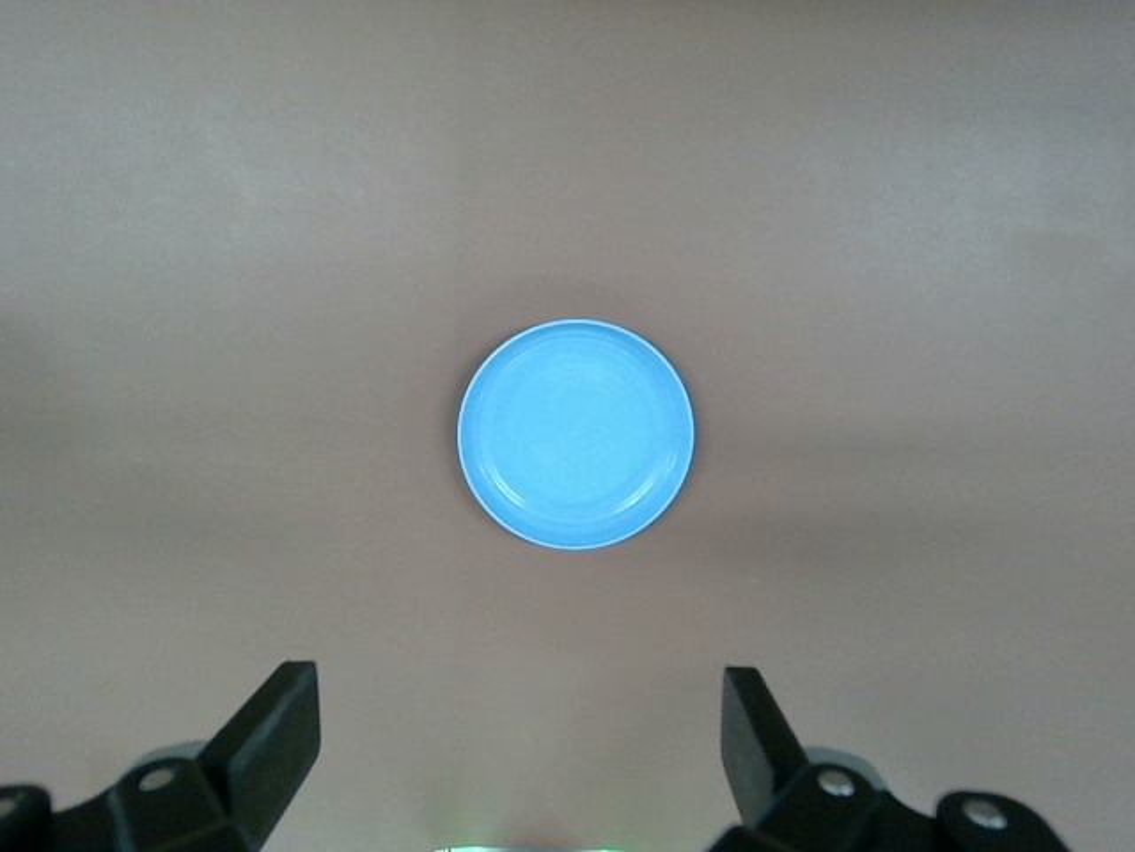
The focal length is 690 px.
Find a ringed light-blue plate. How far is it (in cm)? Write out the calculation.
Position in the image: (577, 416)
Endpoints: (458, 434), (694, 434)
Size in the image = 694 − 458 = 236 px
True size ≈ 20.0 cm
Depth = focal length × true size ÷ size in the image = 690 × 20.0 ÷ 236 = 58.5 cm
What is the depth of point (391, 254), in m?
0.567
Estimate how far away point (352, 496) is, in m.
0.608
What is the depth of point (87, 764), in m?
0.657
